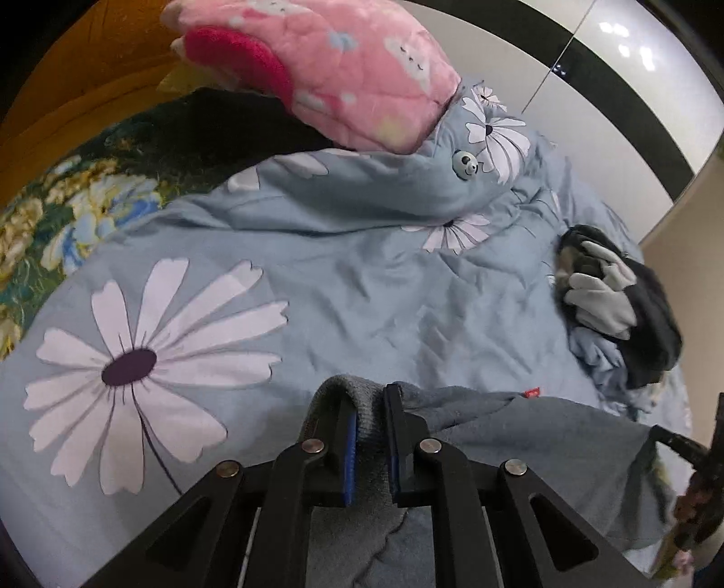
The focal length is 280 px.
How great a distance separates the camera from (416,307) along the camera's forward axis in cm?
23.8

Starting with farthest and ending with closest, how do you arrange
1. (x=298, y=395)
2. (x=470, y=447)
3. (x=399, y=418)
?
(x=298, y=395)
(x=470, y=447)
(x=399, y=418)

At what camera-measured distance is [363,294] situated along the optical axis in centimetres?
23.2

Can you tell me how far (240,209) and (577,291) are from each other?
16.06 inches

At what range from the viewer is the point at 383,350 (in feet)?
0.703

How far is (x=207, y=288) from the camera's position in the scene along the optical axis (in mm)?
197

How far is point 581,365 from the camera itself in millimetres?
290

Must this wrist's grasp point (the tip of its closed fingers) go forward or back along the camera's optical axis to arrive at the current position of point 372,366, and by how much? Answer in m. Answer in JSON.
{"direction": "forward", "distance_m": 0.075}

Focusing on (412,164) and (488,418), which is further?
(412,164)

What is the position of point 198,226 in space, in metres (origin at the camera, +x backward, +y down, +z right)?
(-0.221, -0.087, -0.161)

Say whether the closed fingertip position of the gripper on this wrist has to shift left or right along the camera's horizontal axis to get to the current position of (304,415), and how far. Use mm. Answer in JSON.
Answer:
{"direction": "left", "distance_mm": 41}

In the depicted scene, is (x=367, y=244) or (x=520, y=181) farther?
(x=520, y=181)

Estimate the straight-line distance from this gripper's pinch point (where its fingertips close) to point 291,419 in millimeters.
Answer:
72

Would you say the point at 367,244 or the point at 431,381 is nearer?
the point at 431,381

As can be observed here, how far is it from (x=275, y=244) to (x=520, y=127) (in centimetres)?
40.6

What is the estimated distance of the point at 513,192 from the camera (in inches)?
15.47

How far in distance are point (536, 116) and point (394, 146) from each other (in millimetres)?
1295

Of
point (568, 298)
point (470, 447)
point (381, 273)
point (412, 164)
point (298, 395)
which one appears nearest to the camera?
point (470, 447)

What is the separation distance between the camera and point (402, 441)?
77mm

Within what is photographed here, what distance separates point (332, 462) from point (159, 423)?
147mm

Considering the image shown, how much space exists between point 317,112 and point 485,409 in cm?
29.0

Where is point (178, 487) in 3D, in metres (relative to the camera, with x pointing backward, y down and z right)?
(-0.120, 0.108, -0.118)

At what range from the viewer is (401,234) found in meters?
0.266

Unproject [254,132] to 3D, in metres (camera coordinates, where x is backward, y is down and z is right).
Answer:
(-0.301, -0.257, -0.156)

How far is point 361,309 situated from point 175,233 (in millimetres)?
191

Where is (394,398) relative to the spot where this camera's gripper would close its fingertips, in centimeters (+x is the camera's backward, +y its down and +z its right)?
(3.0, -0.4, 1.1)

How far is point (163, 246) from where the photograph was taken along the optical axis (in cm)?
19.7
